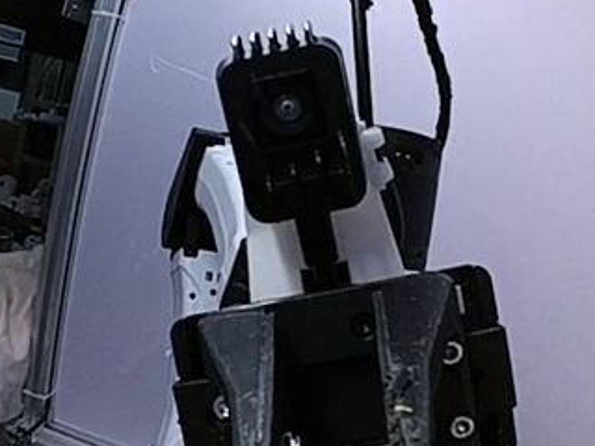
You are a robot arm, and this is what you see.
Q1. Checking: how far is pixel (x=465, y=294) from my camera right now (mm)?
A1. 188

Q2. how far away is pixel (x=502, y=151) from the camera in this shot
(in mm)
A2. 658

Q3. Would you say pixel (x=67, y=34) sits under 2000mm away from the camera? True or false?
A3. true

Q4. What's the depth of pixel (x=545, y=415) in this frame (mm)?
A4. 685

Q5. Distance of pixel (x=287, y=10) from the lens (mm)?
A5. 666

